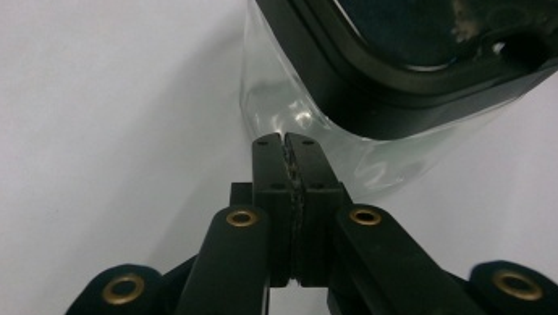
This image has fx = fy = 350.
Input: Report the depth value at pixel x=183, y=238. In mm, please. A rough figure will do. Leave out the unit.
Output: 136
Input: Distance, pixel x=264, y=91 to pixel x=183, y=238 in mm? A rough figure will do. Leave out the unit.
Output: 79
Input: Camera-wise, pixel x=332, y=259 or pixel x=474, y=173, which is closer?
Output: pixel x=332, y=259
